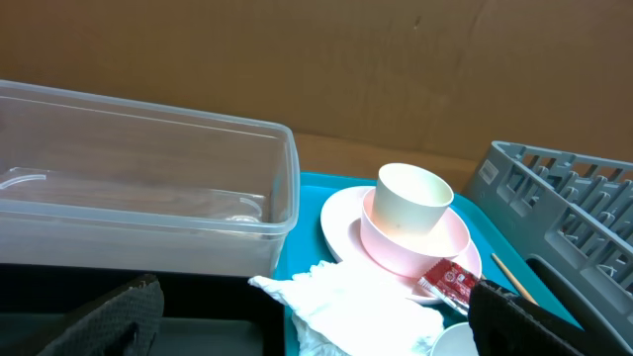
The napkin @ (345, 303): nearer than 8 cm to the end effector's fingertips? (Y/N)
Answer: N
